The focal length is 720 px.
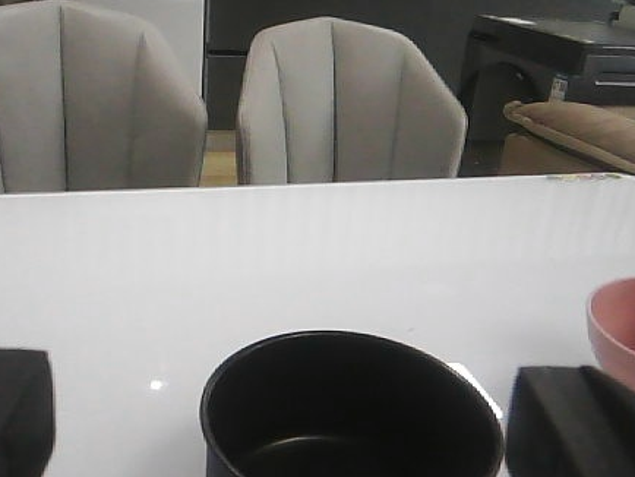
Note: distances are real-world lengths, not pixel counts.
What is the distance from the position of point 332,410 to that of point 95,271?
33.1 cm

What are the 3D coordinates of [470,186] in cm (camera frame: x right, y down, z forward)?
(22.2, -7.6, 105.6)

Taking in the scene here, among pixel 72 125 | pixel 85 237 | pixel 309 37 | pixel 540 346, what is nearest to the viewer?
pixel 540 346

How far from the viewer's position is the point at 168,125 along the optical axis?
130.7cm

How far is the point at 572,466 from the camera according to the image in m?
0.086

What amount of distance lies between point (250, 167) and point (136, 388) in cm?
82.0

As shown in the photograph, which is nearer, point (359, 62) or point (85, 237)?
point (85, 237)

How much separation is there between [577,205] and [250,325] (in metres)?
0.575

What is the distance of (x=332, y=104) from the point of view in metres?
1.467

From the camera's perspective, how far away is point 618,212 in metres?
1.009

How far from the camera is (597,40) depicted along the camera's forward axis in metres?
2.110

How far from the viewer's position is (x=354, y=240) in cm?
84.0

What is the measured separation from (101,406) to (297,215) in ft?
1.385

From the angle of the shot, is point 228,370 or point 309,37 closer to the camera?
point 228,370

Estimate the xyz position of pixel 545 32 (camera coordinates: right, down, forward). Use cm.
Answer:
(67.9, -61.5, 218.8)

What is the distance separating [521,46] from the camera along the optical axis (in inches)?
89.26

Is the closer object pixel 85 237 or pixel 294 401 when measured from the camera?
pixel 294 401

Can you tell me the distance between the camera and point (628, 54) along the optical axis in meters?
2.070

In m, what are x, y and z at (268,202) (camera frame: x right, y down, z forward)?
(-0.064, -0.046, 0.925)

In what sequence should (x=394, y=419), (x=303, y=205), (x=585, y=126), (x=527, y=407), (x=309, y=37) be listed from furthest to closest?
1. (x=585, y=126)
2. (x=309, y=37)
3. (x=303, y=205)
4. (x=394, y=419)
5. (x=527, y=407)

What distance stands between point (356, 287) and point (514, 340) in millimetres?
161

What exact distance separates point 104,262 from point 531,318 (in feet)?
1.417

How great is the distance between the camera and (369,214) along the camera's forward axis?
0.920 metres
